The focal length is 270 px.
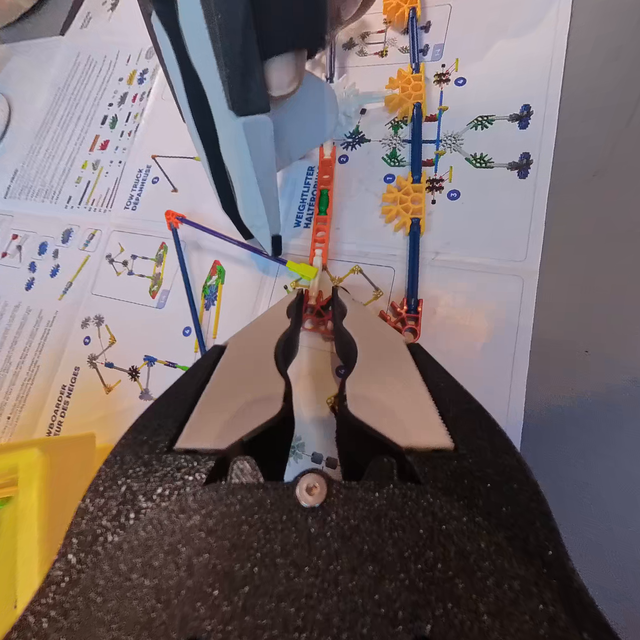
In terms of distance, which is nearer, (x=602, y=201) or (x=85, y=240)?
(x=602, y=201)

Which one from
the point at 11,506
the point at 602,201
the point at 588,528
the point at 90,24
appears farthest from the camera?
the point at 90,24

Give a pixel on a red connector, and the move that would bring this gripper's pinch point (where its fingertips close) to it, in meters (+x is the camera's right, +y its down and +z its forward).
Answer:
[317,313], offset (-0.002, 0.011, 0.000)

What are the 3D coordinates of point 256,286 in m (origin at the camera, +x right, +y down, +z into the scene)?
(-0.040, -0.021, 0.170)

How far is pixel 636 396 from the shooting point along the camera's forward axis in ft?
0.380

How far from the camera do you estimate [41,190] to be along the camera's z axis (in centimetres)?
23.6

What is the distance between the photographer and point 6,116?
0.875 feet

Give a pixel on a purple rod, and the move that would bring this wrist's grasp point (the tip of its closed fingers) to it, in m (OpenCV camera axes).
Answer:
[228, 239], offset (-0.060, -0.039, 0.025)

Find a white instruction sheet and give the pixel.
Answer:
(485, 311)

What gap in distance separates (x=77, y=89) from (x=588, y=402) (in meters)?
0.451

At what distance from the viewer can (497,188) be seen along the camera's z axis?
14.7 cm

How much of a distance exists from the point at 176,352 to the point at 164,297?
0.132 feet

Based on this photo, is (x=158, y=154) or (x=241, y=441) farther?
(x=158, y=154)

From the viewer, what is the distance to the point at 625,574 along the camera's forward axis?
0.105 m

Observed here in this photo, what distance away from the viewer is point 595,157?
13.8 cm

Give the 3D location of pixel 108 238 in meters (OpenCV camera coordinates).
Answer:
(-0.163, -0.063, 0.207)

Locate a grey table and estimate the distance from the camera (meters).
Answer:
(588, 311), 0.126 meters

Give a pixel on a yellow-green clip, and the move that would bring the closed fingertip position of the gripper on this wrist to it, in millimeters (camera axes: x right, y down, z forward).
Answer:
[303, 270], offset (-9, -13, -3)

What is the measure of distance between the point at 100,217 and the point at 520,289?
294 millimetres

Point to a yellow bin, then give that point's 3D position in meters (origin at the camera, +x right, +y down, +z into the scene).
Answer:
(34, 485), at (-0.127, 0.073, 0.119)

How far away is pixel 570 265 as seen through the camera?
132 millimetres

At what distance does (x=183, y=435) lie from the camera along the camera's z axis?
0.215 ft

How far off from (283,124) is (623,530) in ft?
0.720
